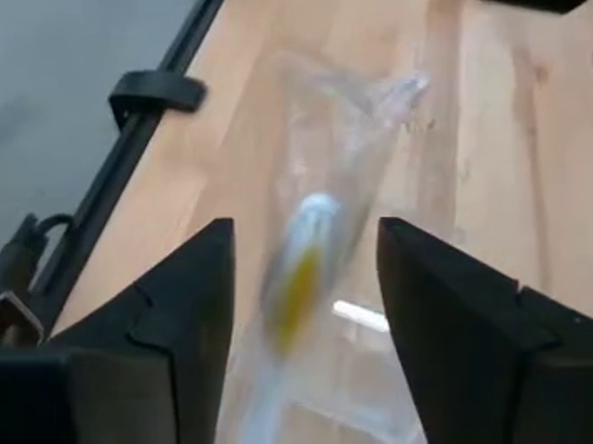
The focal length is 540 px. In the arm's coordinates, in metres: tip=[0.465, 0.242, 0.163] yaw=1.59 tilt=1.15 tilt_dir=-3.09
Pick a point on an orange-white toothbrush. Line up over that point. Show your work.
Orange-white toothbrush: pixel (299, 276)
Where the gripper would land: below the picture
Gap right in the picture ≈ 0.002 m
Gap up in the picture ≈ 0.083 m
Picture right, in the arm's axes = (cos(yaw), sin(yaw)) = (cos(1.59), sin(1.59)) = (-0.019, 1.000)
Picture up, in the arm's axes = (-sin(yaw), cos(yaw)) = (-1.000, -0.019)
Move = gap right × picture right + gap up × picture up = 0.002 × (-0.019, 1.000) + 0.083 × (-1.000, -0.019) = (-0.083, 0.000) m
Target = tip + move = (0.465, 0.242) + (-0.083, 0.000) = (0.382, 0.242) m
Distance to move = √((-0.083)² + 0.000²) = 0.083 m
Lined up to begin with (within 0.02 m)? 0.083 ≥ 0.02, so no
